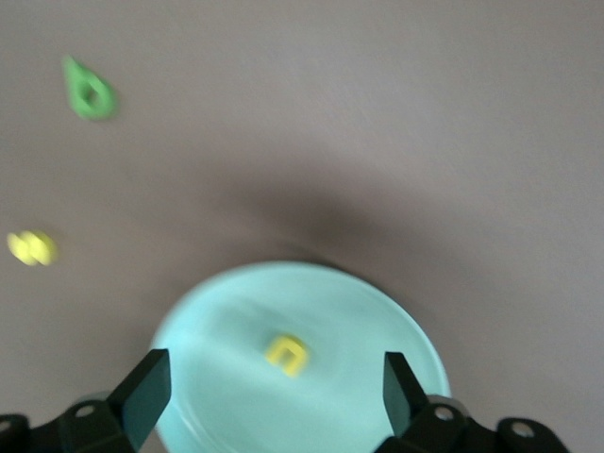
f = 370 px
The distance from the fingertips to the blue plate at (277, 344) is 8.8 cm.
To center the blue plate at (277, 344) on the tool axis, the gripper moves 0.6 cm to the left and 3.0 cm down.
